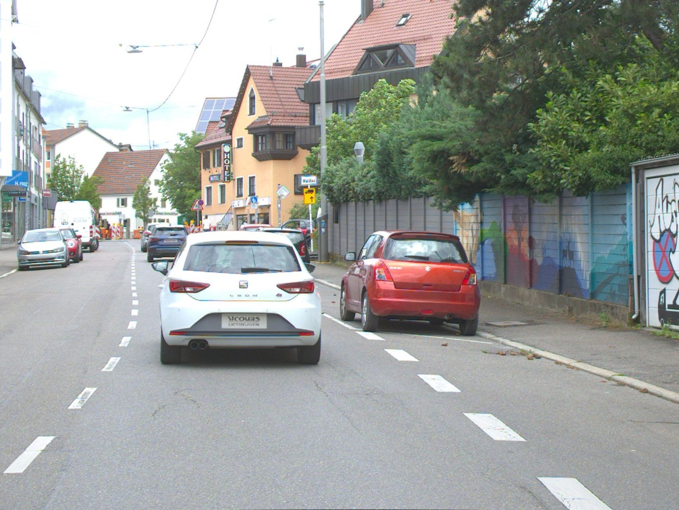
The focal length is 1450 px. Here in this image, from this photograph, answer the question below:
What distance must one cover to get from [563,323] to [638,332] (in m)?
2.37

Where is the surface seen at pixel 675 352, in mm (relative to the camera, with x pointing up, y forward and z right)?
(-1194, 17840, 4127)

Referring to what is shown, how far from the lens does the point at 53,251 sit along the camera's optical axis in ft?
171

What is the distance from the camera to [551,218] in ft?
85.7

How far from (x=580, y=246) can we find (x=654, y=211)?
12.4ft

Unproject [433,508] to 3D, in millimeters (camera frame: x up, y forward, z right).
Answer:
(-1393, 8063, 520)

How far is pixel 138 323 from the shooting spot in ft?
73.4

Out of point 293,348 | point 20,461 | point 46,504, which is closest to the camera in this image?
point 46,504

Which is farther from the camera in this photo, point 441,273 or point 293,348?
point 441,273

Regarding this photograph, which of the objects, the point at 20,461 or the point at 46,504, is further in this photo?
the point at 20,461

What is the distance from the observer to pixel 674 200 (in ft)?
66.4

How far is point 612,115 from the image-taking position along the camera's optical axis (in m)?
22.3

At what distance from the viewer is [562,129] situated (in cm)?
2234

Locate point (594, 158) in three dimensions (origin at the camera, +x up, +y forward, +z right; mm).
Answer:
(1423, 21527, 3785)

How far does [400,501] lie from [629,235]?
1445 cm

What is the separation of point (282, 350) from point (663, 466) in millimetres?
5745

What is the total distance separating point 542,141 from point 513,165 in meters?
1.02

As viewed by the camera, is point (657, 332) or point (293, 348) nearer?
point (293, 348)

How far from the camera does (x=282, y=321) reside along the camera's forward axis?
14.8m

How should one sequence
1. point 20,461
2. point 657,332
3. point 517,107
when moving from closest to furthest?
point 20,461, point 657,332, point 517,107

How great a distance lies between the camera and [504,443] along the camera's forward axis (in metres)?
10.6

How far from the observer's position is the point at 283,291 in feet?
48.2

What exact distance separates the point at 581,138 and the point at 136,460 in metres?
13.9
